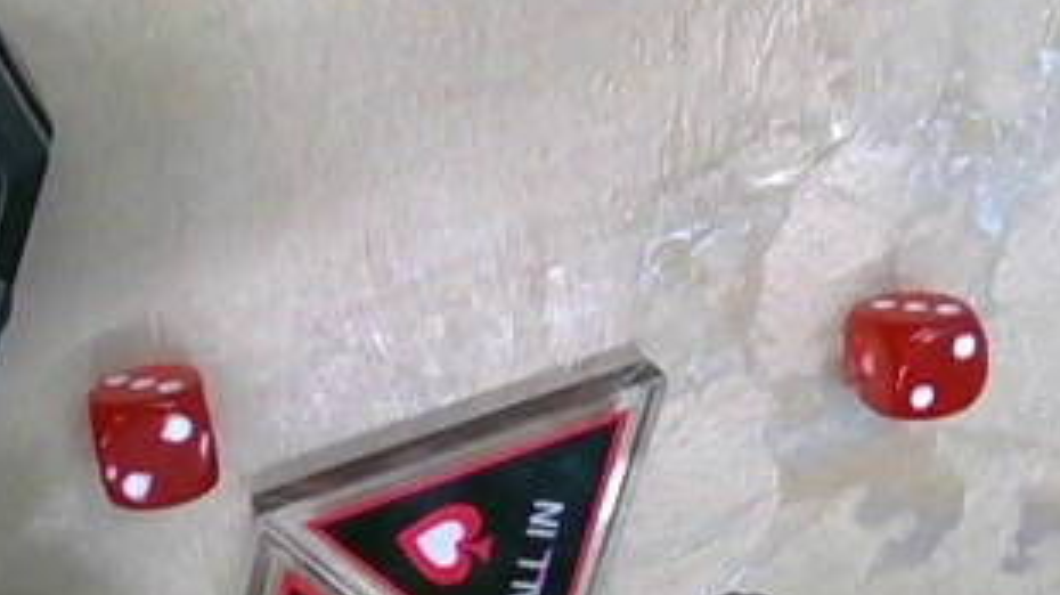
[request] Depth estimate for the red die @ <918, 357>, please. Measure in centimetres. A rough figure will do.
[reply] Its depth is about 24 cm.
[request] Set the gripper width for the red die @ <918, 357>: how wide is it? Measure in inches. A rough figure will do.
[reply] Just about 1 in.
